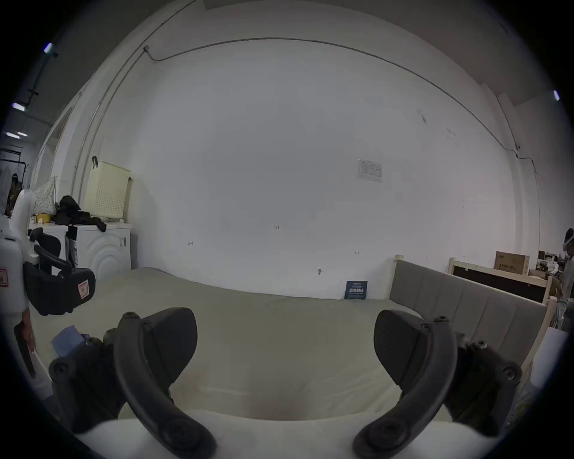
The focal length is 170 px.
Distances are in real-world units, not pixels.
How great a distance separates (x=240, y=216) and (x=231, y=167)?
14.78 inches

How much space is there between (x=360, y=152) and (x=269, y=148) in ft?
2.312

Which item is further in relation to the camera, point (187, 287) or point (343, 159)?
point (343, 159)

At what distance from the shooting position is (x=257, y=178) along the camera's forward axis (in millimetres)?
1160

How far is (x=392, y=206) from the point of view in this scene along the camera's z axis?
1.171 m

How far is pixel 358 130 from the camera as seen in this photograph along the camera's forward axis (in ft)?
3.815

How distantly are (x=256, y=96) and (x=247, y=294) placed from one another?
5.156ft

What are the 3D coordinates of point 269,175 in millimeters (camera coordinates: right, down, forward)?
(-125, -385, 1161)

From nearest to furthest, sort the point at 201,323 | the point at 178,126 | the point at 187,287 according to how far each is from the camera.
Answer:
the point at 201,323 < the point at 187,287 < the point at 178,126

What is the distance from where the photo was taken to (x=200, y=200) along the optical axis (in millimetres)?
1158

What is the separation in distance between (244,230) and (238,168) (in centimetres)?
46.0

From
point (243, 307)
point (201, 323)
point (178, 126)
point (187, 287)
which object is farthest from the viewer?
point (178, 126)

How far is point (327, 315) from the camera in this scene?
2.775 feet

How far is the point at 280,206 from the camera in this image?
3.814 feet

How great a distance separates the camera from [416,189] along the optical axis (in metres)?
1.173

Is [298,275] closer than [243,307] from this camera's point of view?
No

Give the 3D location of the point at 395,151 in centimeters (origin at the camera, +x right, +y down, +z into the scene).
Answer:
(93.2, -66.9, 116.8)

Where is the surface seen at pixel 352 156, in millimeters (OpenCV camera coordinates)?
(503, -564, 1166)

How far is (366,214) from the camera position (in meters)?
1.169

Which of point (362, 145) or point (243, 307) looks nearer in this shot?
point (243, 307)

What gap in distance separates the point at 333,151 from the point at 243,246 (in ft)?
3.152

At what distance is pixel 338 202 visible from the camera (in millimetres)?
1167

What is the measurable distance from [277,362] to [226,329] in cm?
26.9
